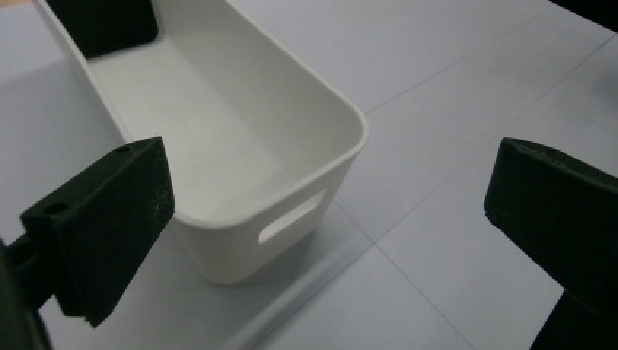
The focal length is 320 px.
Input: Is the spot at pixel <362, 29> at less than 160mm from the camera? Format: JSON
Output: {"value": false}
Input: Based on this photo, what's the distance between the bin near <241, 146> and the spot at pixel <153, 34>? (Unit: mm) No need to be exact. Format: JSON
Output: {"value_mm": 156}
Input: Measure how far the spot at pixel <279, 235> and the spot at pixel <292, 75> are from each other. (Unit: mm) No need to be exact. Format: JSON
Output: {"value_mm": 89}
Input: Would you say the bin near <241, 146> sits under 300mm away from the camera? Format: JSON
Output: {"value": true}
